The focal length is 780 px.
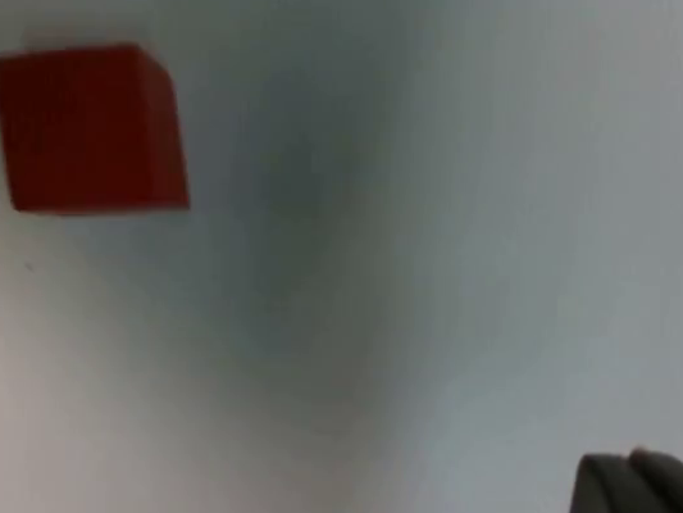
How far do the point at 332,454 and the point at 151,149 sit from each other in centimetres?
13.6

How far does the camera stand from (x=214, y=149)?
11.94 inches

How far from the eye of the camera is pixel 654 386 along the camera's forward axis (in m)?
0.301

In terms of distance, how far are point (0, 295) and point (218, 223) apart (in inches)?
3.58

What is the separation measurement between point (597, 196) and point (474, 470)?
11.5 cm

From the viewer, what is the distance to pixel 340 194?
0.302m

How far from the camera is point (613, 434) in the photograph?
0.989 ft

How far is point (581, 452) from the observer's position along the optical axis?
0.991ft

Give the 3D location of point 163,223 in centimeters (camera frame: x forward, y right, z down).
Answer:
(30.5, -6.9, -1.3)

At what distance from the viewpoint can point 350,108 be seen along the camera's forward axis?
30.1cm

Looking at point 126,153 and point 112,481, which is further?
point 112,481

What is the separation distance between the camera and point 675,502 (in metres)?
0.101

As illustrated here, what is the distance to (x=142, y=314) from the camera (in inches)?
12.05

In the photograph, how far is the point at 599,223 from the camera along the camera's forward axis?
300mm

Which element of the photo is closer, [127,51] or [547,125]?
[127,51]

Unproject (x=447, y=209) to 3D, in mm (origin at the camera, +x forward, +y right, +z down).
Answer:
(301, 41, -18)

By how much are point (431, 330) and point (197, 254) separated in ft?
0.314

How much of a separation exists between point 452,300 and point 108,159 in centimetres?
13.7

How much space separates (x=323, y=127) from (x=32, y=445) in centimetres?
17.1

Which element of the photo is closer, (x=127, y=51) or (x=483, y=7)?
(x=127, y=51)

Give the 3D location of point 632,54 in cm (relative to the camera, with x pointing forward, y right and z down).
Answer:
(29.8, 10.8, -7.5)
